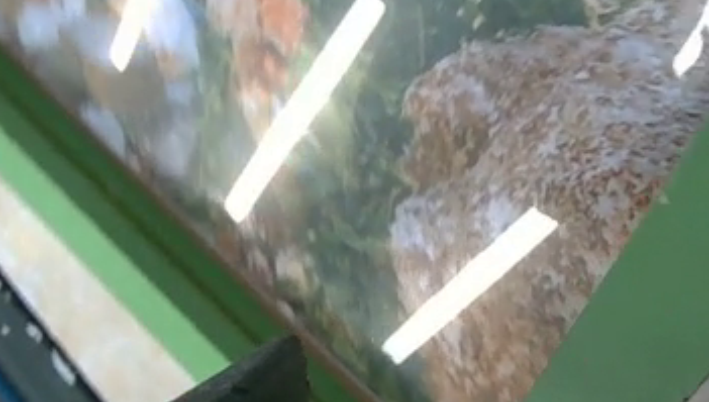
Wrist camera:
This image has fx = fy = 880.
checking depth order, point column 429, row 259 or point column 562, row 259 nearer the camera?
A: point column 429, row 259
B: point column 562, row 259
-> B: point column 562, row 259
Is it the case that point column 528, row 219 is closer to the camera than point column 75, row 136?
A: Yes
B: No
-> A: Yes
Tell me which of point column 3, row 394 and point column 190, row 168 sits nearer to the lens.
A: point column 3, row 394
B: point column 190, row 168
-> B: point column 190, row 168
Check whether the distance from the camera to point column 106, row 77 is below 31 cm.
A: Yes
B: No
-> A: Yes
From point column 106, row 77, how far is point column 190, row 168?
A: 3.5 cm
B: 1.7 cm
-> A: 3.5 cm
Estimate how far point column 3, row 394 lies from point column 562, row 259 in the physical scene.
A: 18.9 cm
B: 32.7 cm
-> B: 32.7 cm
